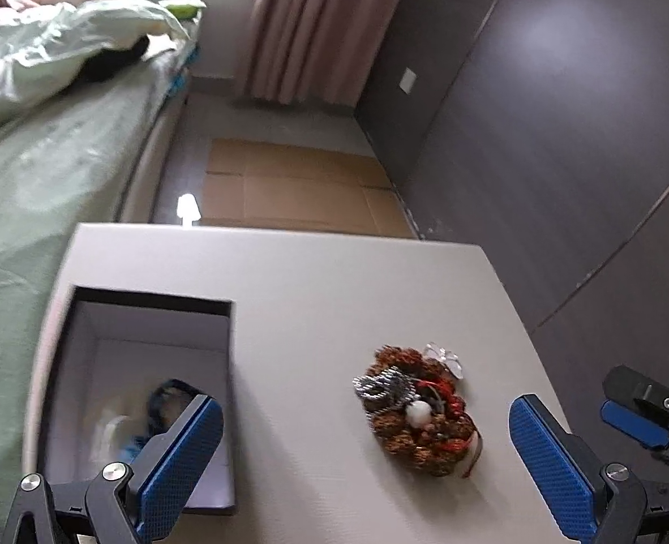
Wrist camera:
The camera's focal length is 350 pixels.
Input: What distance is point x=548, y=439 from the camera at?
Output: Approximately 3 in.
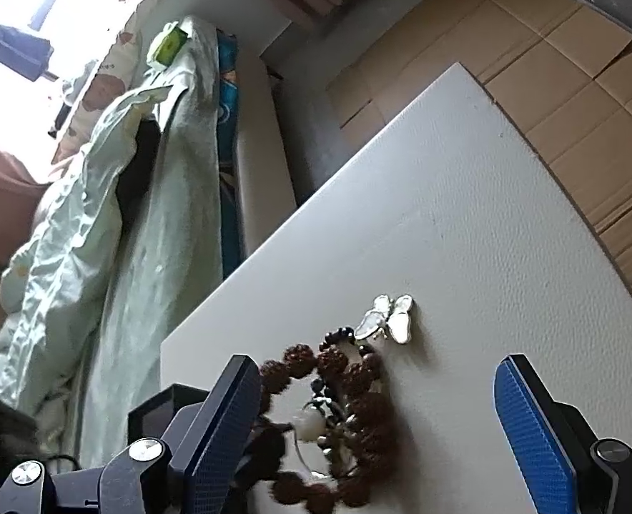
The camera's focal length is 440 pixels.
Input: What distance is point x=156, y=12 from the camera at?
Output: Approximately 56 in.
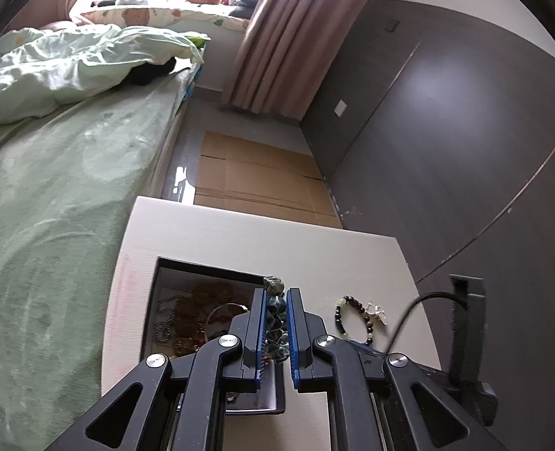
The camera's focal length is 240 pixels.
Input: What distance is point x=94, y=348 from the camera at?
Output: Approximately 6 in.
